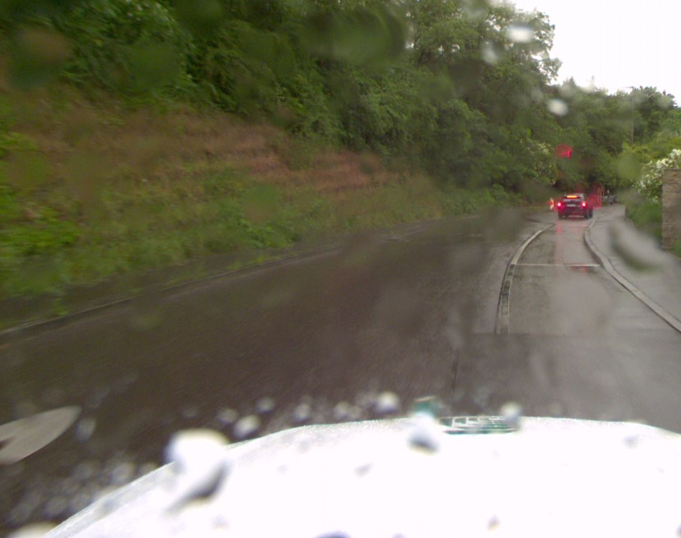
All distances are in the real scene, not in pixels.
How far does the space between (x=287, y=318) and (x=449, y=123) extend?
94.5 feet

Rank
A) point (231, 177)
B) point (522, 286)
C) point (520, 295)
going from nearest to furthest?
point (520, 295) → point (522, 286) → point (231, 177)

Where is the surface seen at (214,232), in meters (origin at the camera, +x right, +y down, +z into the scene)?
(-2.67, -0.89, 14.07)

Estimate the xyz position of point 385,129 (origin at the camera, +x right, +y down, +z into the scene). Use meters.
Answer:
(2.16, -6.30, 26.39)

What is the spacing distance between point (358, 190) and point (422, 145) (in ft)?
32.0

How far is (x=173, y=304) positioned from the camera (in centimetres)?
916

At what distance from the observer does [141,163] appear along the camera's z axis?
13441 mm

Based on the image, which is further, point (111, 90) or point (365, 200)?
point (365, 200)

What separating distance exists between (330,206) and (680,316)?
50.5 feet

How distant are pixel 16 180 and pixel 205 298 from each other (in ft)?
11.5

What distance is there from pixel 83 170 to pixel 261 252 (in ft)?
14.6

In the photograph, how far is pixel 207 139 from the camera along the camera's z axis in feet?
55.0

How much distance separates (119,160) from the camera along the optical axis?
13043 millimetres

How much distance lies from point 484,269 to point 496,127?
3895cm

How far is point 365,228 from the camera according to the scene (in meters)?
22.9

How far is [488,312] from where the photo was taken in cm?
758

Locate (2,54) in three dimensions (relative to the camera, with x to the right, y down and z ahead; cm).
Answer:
(-585, -384, 1150)

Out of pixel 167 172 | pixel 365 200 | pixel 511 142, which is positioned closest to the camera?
pixel 167 172

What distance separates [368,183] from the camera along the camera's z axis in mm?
25643

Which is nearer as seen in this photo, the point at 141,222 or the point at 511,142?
the point at 141,222

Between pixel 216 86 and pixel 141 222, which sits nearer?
pixel 141 222

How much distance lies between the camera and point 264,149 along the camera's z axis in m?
19.5

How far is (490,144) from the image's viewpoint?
41.0 m
